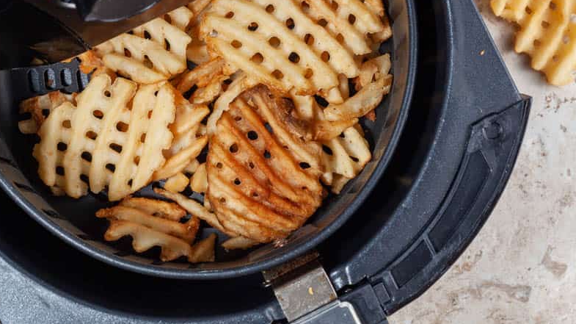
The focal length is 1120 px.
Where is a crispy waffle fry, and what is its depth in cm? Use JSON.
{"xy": [263, 169], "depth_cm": 52.7}
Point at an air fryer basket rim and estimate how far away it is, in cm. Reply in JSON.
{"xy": [293, 245], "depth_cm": 49.9}
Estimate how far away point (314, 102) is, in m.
0.551
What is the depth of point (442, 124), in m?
0.496
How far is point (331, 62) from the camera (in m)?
0.531
